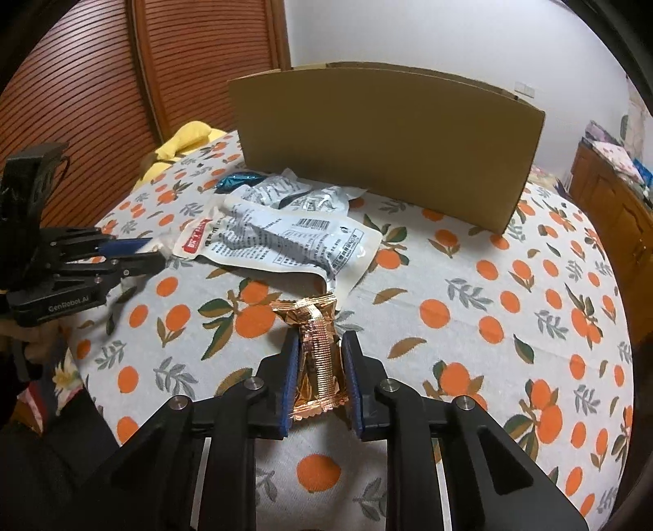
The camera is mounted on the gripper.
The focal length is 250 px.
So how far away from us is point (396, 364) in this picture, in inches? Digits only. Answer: 5
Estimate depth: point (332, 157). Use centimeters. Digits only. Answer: 23
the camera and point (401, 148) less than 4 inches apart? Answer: Nope
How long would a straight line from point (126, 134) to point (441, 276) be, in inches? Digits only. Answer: 36
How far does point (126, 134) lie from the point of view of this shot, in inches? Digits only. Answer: 21
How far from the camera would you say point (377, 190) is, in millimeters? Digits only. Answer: 230
